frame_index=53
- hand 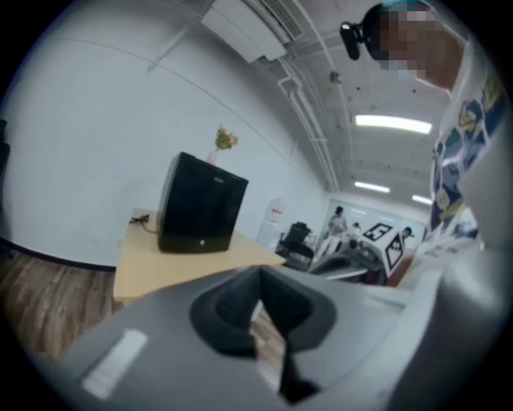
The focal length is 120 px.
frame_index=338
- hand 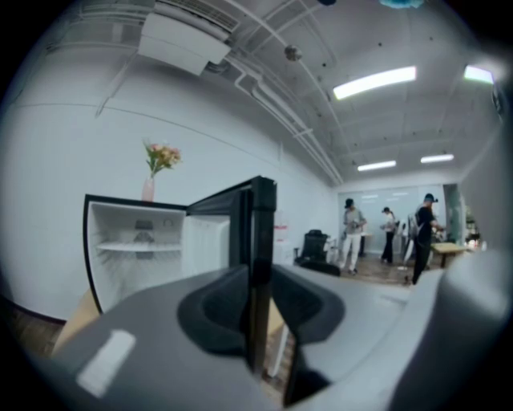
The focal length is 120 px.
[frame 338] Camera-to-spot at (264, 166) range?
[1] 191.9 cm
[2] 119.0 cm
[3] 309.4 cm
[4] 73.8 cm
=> [1]
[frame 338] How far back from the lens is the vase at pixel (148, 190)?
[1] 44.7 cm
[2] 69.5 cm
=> [1]
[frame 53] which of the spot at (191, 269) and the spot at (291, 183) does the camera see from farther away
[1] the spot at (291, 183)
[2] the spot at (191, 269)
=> [1]
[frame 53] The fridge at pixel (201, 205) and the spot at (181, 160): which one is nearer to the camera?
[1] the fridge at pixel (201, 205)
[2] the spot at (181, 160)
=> [2]
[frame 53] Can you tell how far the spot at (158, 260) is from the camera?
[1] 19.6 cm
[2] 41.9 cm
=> [2]
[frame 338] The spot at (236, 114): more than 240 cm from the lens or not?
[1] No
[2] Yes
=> [1]
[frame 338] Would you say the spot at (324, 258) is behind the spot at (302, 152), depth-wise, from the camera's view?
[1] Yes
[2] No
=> [2]
